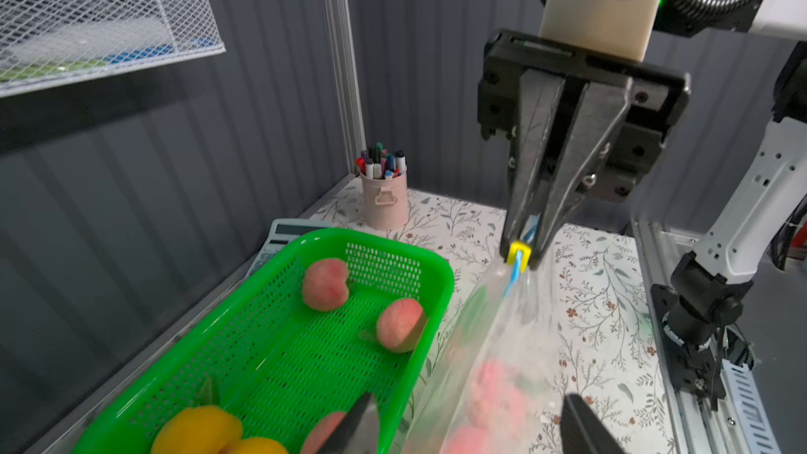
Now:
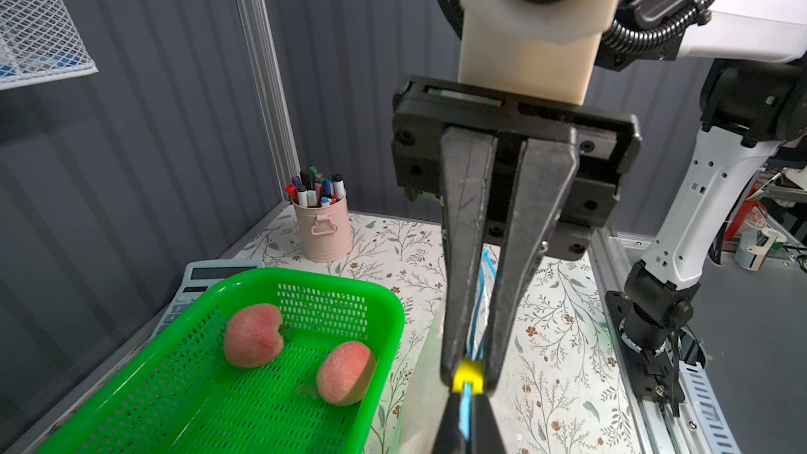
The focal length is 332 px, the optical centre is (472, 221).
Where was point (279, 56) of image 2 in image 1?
[355, 41]
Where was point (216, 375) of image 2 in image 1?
[294, 314]
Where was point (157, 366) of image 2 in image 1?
[254, 297]
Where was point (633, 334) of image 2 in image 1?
[676, 327]
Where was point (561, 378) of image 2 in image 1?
[598, 359]
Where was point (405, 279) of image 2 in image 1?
[455, 252]
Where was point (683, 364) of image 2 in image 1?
[728, 363]
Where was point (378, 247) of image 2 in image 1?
[431, 221]
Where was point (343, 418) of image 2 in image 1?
[396, 364]
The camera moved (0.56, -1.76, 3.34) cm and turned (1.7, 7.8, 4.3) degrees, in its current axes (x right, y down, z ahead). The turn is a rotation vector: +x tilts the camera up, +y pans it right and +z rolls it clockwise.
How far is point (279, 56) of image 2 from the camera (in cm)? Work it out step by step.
Same point in image 1: (355, 41)
Lens distortion: small, but non-square pixels can throw off triangulation
Estimated depth ≈ 68.4 cm
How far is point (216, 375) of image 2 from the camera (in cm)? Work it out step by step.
Same point in image 1: (294, 314)
Lens distortion: small, but non-square pixels can throw off triangulation
Estimated depth ≈ 42.6 cm
